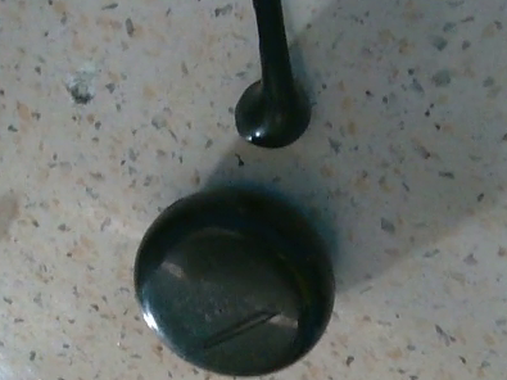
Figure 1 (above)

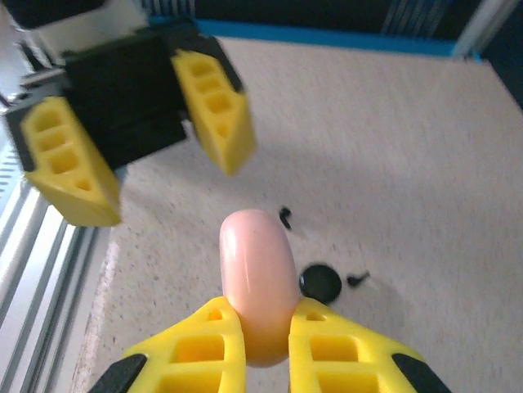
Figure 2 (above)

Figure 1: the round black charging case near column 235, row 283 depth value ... 11.6 centimetres
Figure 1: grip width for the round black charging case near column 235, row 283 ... 4.7 centimetres
